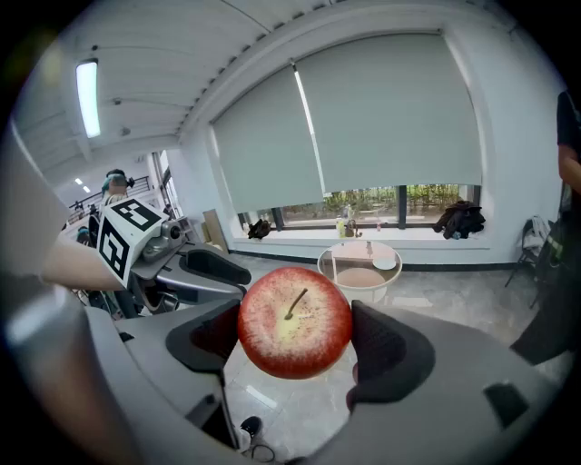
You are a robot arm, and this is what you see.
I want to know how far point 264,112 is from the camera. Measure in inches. 59.8in or so.
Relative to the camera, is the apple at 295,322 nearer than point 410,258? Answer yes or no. Yes.
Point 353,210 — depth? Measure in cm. About 175.8cm from the camera.
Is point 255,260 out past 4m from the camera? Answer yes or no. No.
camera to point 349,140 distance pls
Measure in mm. 1259mm or so.
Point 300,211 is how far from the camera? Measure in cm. Maybe 217.6cm.
